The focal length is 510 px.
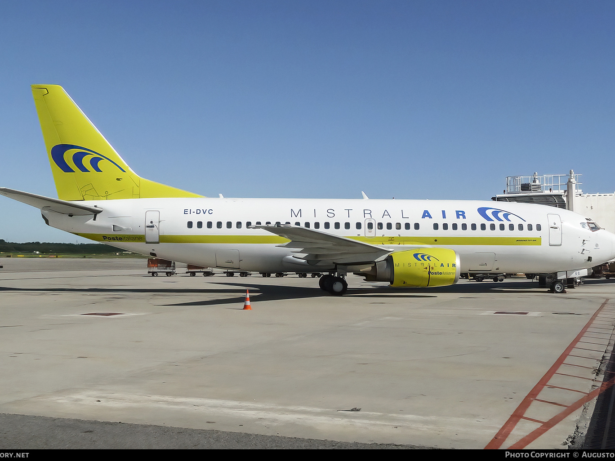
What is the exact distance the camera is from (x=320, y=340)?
999 cm

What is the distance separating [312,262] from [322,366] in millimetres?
12340

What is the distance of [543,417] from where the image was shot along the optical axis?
17.4 ft

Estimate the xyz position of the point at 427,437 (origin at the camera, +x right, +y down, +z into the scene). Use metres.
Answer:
(1.11, 1.93, 4.72)

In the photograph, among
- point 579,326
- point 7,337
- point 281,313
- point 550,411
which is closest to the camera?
point 550,411

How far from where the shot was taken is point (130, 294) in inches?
794

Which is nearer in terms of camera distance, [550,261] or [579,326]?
[579,326]

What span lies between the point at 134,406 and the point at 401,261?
14027 mm

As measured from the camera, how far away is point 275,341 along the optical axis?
9.87m

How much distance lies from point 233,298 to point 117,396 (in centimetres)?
1280

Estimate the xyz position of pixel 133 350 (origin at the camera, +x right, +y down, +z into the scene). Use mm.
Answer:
(-3081, 2120, 8949)

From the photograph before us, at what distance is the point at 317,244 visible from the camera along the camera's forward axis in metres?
19.0

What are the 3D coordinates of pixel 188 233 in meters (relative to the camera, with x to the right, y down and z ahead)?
(-4.78, 0.14, 20.27)

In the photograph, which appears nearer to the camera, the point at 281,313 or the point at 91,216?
the point at 281,313

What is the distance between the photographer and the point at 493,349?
907 cm

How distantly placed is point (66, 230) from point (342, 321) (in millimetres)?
13279

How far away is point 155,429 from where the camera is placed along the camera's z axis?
193 inches

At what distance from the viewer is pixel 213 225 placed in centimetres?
2035

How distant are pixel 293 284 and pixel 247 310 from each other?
12084mm

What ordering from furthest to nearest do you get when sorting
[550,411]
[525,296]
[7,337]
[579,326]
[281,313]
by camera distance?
[525,296], [281,313], [579,326], [7,337], [550,411]

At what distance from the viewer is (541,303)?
55.6 feet

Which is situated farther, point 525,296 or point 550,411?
point 525,296

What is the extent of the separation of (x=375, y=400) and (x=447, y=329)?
5.95m
